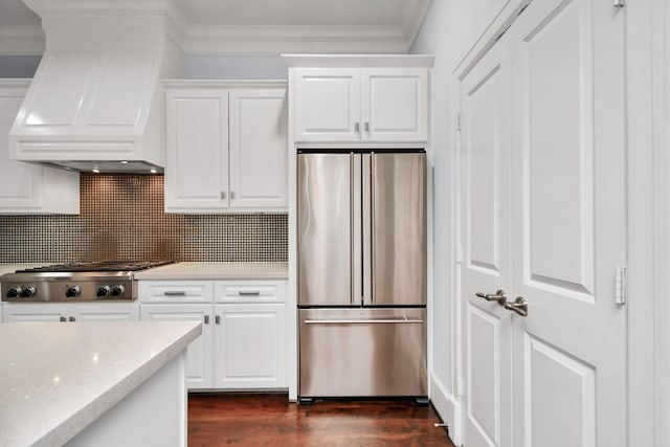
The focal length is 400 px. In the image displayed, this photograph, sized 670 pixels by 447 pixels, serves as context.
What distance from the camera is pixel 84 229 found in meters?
3.41

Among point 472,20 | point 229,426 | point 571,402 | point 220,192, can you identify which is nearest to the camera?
point 571,402

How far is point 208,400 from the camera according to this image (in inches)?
110

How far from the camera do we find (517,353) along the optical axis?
1.51 metres

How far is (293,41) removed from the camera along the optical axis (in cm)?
340

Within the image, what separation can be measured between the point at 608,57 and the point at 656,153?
1.00 ft

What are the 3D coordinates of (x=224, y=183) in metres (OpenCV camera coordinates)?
(-0.83, -0.30, 3.03)

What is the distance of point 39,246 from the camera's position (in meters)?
3.39

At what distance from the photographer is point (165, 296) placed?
276cm

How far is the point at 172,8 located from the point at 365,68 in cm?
155

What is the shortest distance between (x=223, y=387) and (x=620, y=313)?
8.17ft

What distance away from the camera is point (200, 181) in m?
3.03

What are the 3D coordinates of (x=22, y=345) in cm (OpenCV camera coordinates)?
(-73, 29, 94)

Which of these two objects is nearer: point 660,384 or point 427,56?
point 660,384

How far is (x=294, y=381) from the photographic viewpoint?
106 inches

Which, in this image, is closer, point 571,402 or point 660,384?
point 660,384

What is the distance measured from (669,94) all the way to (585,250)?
443mm

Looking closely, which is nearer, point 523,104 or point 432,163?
point 523,104

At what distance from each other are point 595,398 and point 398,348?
5.34ft

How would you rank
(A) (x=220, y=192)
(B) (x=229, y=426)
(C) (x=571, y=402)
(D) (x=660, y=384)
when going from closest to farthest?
(D) (x=660, y=384) < (C) (x=571, y=402) < (B) (x=229, y=426) < (A) (x=220, y=192)

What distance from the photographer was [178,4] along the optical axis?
303 cm

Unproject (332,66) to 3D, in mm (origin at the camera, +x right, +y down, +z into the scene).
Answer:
(-17, -1048, 2695)

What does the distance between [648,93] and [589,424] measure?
2.87 ft
